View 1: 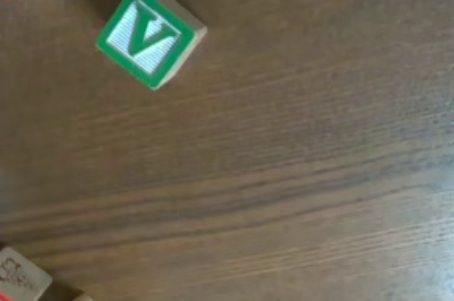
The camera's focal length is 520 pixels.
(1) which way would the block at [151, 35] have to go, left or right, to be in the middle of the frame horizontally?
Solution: right
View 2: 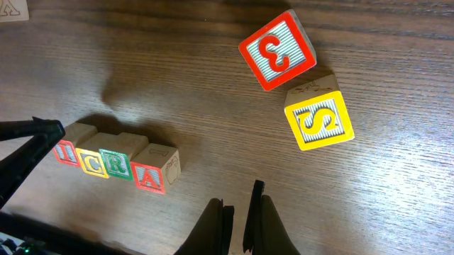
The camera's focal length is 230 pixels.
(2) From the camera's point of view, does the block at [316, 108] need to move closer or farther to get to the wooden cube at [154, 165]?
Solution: farther
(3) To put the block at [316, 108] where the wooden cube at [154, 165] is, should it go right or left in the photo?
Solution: left
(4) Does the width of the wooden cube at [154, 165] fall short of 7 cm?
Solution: yes
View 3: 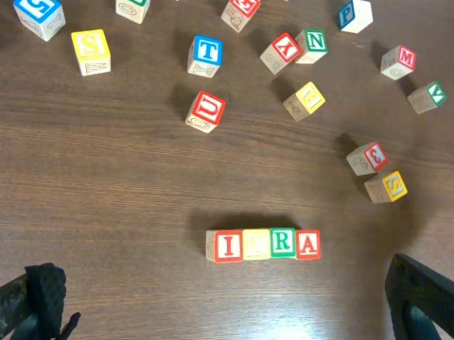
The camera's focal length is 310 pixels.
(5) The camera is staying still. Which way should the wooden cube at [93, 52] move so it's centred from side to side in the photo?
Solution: right
